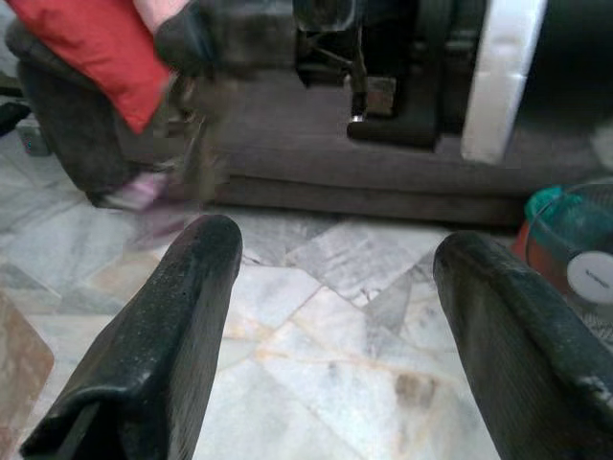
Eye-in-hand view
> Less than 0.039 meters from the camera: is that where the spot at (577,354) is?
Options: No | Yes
No
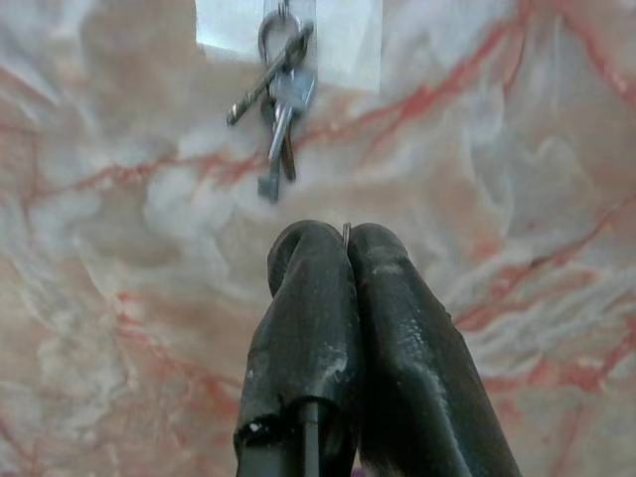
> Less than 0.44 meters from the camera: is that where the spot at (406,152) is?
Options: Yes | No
Yes
